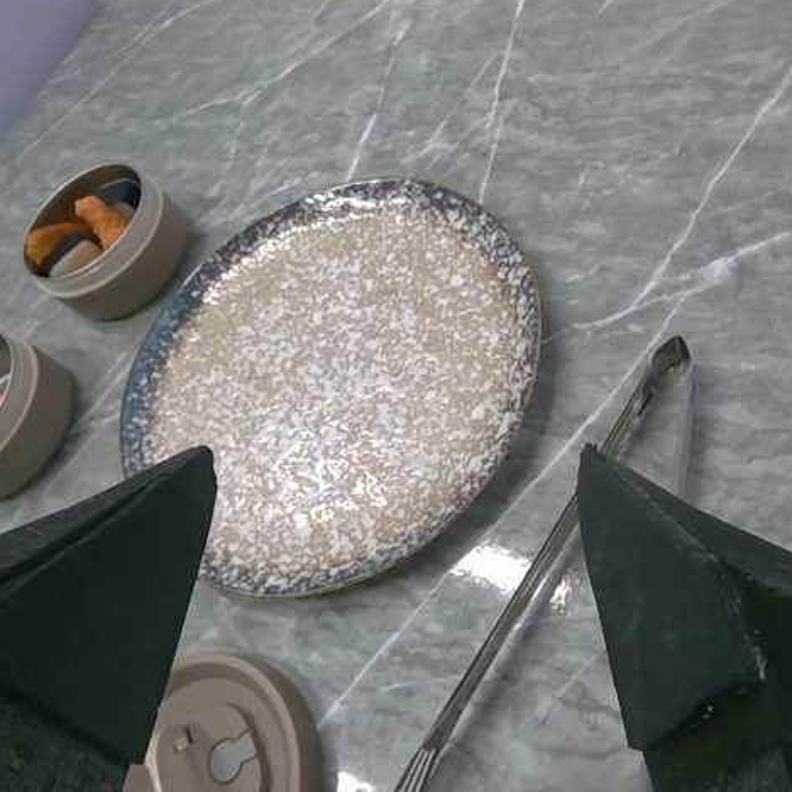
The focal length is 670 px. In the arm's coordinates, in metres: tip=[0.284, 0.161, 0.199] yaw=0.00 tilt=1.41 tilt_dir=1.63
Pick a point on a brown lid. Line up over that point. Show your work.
Brown lid: at (236, 728)
Going straight down, the gripper lands at: (554, 618)
Gap right in the image ≈ -0.152 m
Gap up in the image ≈ -0.045 m
Image right, in the arm's axes = (cos(yaw), sin(yaw)) = (cos(0.00), sin(0.00)) = (1.000, 0.000)
Image up, in the arm's axes = (-sin(yaw), cos(yaw)) = (0.000, 1.000)
Move = gap right * image right + gap up * image up = -0.152 * (1.000, 0.000) + (-0.045) * (0.000, 1.000) = (-0.152, -0.045) m
Goal = tip + move = (0.284, 0.161) + (-0.152, -0.045) = (0.132, 0.116) m
Distance to move = sqrt((-0.152)^2 + (-0.045)^2) = 0.159 m
Already lined up (within 0.02 m)? 0.159 >= 0.02, so no
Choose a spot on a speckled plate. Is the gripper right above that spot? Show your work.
Speckled plate: at (347, 352)
Going straight down, the gripper lands at: (554, 618)
Gap right in the image ≈ -0.107 m
Gap up in the image ≈ 0.158 m
Image right, in the arm's axes = (cos(yaw), sin(yaw)) = (cos(0.00), sin(0.00)) = (1.000, 0.000)
Image up, in the arm's axes = (-sin(yaw), cos(yaw)) = (0.000, 1.000)
Move = gap right * image right + gap up * image up = -0.107 * (1.000, 0.000) + 0.158 * (0.000, 1.000) = (-0.107, 0.158) m
Goal = tip + move = (0.284, 0.161) + (-0.107, 0.158) = (0.177, 0.319) m
Distance to move = sqrt((-0.107)^2 + 0.158^2) = 0.191 m
Lined up (within 0.02 m)? 0.191 >= 0.02, so no
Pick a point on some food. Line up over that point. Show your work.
Food: at (107, 220)
Going straight down, the gripper lands at: (554, 618)
Gap right in the image ≈ -0.285 m
Gap up in the image ≈ 0.282 m
Image right, in the arm's axes = (cos(yaw), sin(yaw)) = (cos(0.00), sin(0.00)) = (1.000, 0.000)
Image up, in the arm's axes = (-sin(yaw), cos(yaw)) = (0.000, 1.000)
Move = gap right * image right + gap up * image up = -0.285 * (1.000, 0.000) + 0.282 * (0.000, 1.000) = (-0.285, 0.282) m
Goal = tip + move = (0.284, 0.161) + (-0.285, 0.282) = (-0.001, 0.443) m
Distance to move = sqrt((-0.285)^2 + 0.282^2) = 0.401 m
Already lined up (within 0.02 m)? 0.401 >= 0.02, so no
